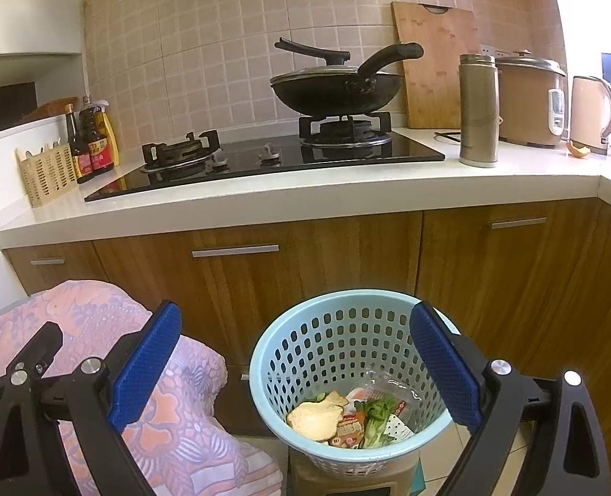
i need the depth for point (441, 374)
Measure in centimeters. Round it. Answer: about 9 cm
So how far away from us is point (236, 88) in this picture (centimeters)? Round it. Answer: about 83 cm
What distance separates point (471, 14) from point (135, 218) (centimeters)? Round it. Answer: about 117 cm
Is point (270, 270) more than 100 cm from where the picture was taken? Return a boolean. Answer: false
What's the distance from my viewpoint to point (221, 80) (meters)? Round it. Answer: about 0.82 m
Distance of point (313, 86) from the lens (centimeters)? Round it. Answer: about 51 cm
